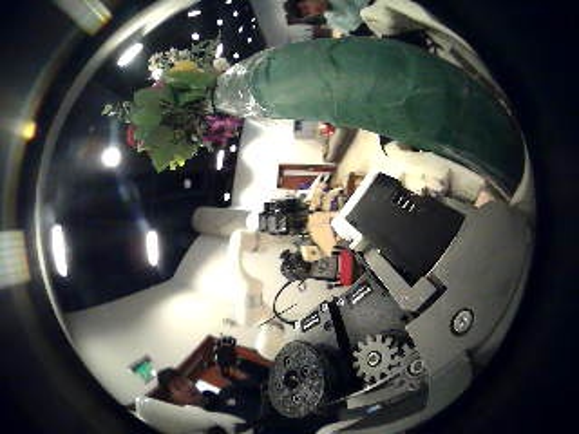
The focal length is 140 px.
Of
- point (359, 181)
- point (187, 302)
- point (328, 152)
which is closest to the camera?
point (359, 181)

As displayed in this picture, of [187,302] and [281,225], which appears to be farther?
[187,302]

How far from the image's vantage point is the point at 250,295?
369mm

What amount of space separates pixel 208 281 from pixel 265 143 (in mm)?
3947

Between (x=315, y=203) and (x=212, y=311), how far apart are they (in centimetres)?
203.6

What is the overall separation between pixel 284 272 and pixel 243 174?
4.123 meters

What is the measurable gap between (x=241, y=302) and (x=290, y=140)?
174.24 inches

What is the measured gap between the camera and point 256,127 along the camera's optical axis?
13.372ft

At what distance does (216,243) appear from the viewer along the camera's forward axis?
2572mm

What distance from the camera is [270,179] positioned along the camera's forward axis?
3912mm

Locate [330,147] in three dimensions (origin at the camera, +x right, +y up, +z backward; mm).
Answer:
(1169, 1730, -3263)

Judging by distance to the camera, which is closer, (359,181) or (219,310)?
(359,181)

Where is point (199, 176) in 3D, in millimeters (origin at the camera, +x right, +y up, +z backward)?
(-2038, 896, -2891)

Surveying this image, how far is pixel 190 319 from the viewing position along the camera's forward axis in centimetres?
122.6

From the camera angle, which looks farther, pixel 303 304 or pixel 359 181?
pixel 303 304

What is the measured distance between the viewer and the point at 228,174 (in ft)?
12.347

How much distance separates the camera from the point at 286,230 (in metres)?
0.298

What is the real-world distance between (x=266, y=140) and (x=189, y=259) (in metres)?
3.889

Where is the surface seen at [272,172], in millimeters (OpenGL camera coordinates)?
(-380, 1206, -3923)

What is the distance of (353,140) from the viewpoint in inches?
99.64

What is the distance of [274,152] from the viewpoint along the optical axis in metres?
3.955

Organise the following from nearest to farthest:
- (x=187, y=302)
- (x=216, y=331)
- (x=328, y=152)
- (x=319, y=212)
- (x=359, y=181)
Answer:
(x=319, y=212) → (x=359, y=181) → (x=216, y=331) → (x=187, y=302) → (x=328, y=152)

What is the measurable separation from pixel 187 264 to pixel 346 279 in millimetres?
2704
